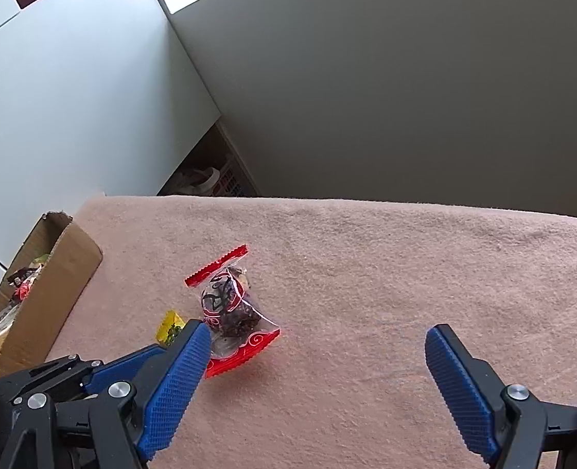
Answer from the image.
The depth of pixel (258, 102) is 724 mm.
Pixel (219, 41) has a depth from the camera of 618 mm.
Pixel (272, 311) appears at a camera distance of 209 mm.
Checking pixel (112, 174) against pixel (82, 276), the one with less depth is pixel (82, 276).
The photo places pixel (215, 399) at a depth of 183 mm.
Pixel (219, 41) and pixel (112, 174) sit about 375 mm from each other.
